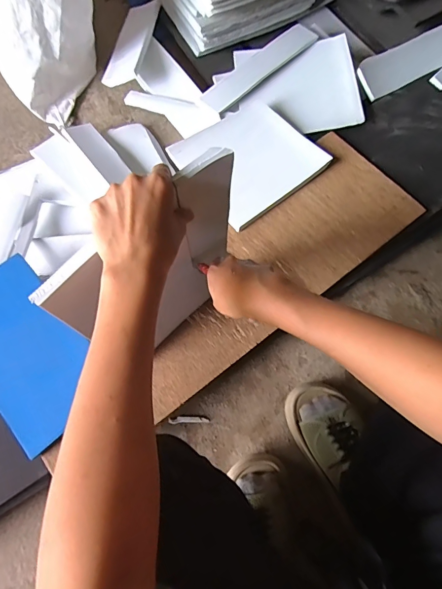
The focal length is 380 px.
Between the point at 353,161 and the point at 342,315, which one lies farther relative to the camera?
the point at 353,161

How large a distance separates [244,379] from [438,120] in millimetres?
587

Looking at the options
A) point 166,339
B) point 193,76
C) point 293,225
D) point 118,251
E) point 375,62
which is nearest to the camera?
point 118,251

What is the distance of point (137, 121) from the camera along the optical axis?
0.804m

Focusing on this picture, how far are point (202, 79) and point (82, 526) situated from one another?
2.718 feet

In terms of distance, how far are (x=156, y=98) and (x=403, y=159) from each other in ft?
1.651

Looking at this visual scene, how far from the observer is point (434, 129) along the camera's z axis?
0.687m

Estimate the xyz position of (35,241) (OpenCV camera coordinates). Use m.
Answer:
(-0.333, -0.095, 0.679)

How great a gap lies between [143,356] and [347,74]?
0.721 m

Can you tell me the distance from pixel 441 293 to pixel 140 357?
2.016 feet

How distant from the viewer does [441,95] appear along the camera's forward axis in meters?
0.725

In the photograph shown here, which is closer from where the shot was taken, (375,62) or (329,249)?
(329,249)

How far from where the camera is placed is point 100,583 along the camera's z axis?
184 mm

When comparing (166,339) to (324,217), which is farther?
(324,217)

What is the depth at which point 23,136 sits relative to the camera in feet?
2.608

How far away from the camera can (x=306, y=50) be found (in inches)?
30.44

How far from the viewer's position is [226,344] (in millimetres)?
570

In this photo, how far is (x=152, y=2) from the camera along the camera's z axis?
87.5cm

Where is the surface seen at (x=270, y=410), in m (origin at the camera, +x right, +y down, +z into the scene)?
(0.081, 0.191, 0.621)

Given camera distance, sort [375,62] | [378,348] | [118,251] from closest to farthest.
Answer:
[378,348] → [118,251] → [375,62]

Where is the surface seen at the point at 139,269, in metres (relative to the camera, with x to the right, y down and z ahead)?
(-0.060, -0.019, 0.281)

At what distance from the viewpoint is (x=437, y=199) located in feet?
2.083

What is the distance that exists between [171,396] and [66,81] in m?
0.686
